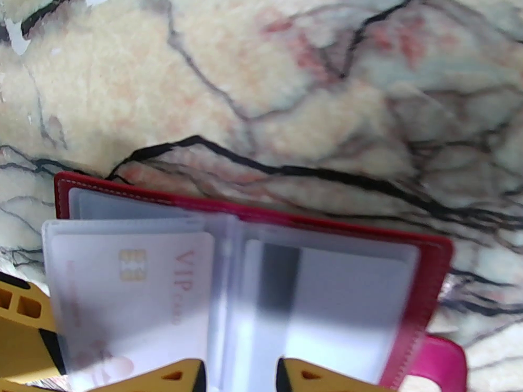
**Question:** Would someone who claims the pale credit card seen at (128, 297) lies left of the image centre be mistaken?
**Answer:** no

**Question:** To approach the pale credit card seen at (128, 297) from its side facing away from the gripper, should you come in from the right or left, in the camera's view?
**Answer:** left

